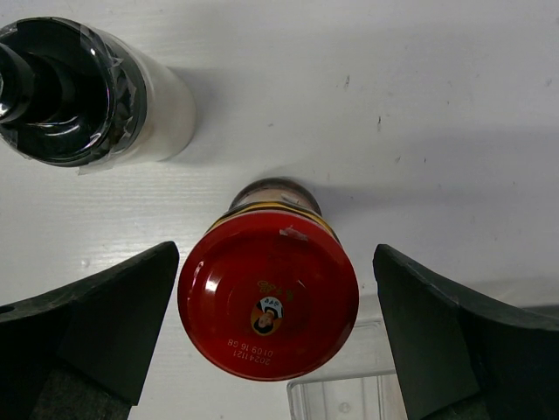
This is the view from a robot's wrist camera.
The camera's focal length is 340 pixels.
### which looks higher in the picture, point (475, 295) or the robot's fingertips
the robot's fingertips

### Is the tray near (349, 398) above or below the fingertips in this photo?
below

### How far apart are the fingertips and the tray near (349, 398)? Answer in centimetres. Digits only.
20.2

